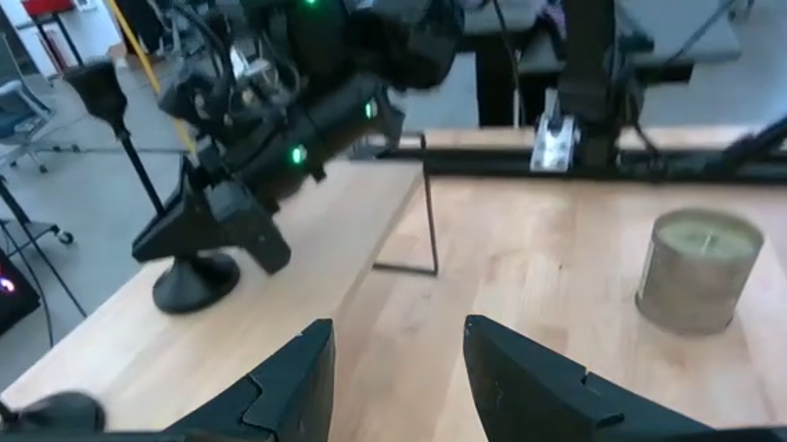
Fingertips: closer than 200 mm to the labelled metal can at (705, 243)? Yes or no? no
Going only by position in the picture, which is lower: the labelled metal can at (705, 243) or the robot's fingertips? the robot's fingertips
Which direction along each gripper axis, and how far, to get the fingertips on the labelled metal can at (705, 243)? right by 284 mm, down by 63 mm, forward by 258 mm
